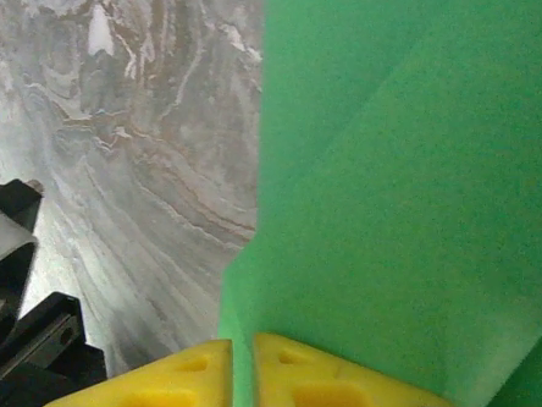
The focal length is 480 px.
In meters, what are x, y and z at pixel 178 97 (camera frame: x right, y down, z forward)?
(-0.025, -0.029, 0.129)

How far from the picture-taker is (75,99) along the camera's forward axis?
18.5 centimetres

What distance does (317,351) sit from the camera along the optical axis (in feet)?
0.274

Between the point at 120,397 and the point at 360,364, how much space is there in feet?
0.126

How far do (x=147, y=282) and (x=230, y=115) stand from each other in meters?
0.073

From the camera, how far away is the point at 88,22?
166mm

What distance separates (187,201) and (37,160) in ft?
0.464

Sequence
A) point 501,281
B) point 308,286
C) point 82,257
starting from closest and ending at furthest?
point 501,281
point 308,286
point 82,257

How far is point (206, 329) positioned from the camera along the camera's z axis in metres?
0.134

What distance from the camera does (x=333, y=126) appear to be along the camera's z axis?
0.086m

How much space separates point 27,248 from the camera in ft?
0.316

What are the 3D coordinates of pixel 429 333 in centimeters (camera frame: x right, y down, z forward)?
(2.3, 1.9, 7.3)

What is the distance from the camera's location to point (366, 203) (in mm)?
78

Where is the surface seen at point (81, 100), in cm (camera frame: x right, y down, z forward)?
(-7.5, -4.0, 18.1)

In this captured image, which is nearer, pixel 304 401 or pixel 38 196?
pixel 304 401

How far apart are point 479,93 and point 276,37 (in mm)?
44

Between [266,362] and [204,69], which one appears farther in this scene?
[204,69]

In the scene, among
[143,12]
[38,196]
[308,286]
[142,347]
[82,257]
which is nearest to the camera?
[308,286]

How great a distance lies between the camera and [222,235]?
0.402ft

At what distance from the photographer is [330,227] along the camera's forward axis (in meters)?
0.084

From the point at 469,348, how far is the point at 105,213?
14.3cm

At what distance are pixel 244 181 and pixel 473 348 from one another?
2.40 inches

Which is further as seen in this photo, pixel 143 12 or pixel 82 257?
pixel 82 257
